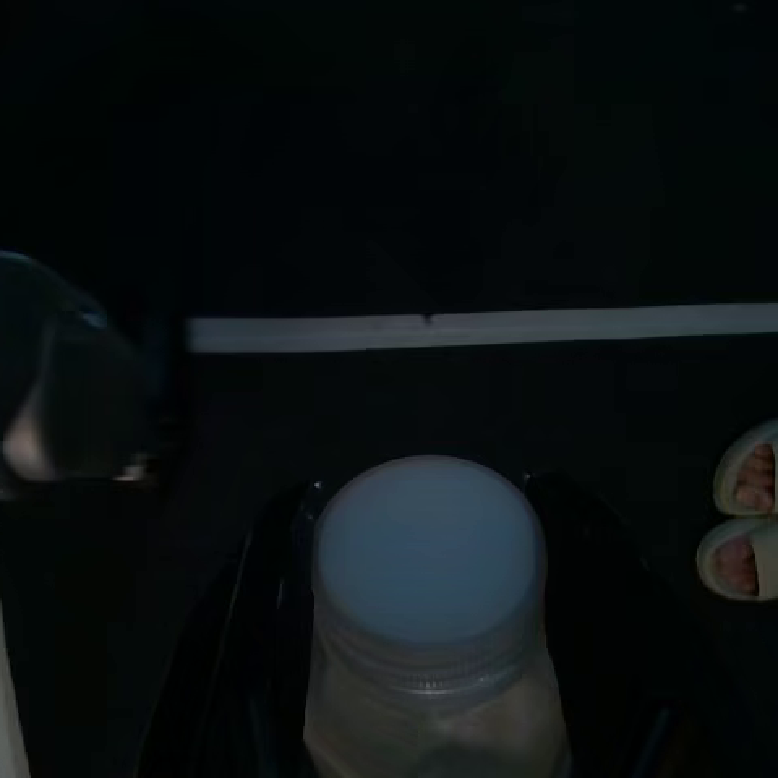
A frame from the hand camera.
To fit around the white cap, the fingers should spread 2.9 cm.
